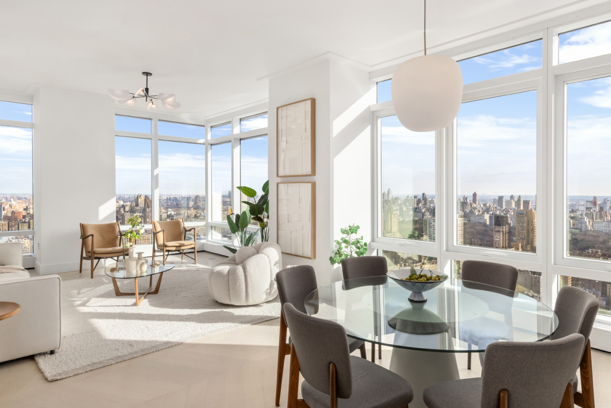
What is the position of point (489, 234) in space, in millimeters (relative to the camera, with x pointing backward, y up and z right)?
(-3913, -312, 1886)

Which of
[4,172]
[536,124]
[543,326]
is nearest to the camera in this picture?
[543,326]

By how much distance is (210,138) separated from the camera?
8296 mm

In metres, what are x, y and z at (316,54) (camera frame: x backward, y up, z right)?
(-4.43, 1.72, 0.13)

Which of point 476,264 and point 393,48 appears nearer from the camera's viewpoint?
point 476,264

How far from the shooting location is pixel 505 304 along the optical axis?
7.18 feet

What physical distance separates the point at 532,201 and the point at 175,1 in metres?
3.65

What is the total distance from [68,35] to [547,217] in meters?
5.02

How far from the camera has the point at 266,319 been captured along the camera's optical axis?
4.02 metres

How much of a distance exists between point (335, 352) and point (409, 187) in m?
3.36

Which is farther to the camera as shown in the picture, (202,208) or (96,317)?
(202,208)

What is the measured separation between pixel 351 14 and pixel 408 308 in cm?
265

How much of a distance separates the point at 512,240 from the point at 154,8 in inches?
156

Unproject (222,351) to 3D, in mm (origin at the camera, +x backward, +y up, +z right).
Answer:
(-3244, -1248, -702)

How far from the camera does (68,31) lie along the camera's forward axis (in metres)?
3.90

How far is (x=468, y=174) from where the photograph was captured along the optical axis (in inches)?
160

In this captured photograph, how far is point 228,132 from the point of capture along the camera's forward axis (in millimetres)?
7853

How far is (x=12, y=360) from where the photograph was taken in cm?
307

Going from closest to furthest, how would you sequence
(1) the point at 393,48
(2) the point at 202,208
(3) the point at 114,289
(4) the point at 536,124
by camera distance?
(4) the point at 536,124, (1) the point at 393,48, (3) the point at 114,289, (2) the point at 202,208

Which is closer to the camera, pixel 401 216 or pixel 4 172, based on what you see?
pixel 401 216

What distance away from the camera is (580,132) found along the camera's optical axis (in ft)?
10.9

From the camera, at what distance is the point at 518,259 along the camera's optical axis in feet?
12.1

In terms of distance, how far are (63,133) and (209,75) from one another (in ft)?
8.86
